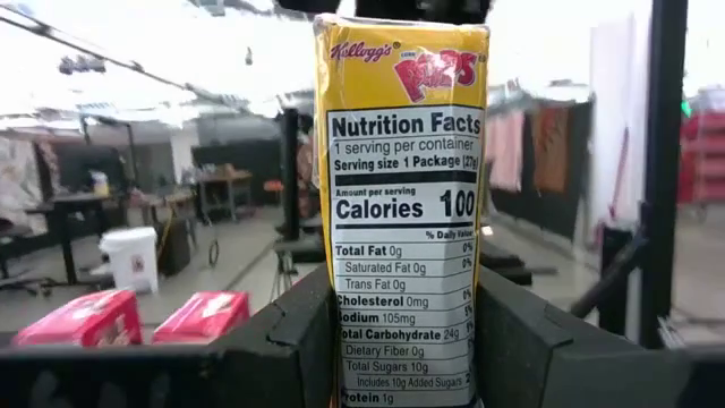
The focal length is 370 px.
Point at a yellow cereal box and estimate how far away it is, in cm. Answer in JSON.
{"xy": [401, 71], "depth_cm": 7.7}
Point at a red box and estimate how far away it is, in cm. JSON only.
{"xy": [96, 322], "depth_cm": 24.5}
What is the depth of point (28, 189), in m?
4.27
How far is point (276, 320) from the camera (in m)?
0.07
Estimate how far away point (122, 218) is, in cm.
404.2
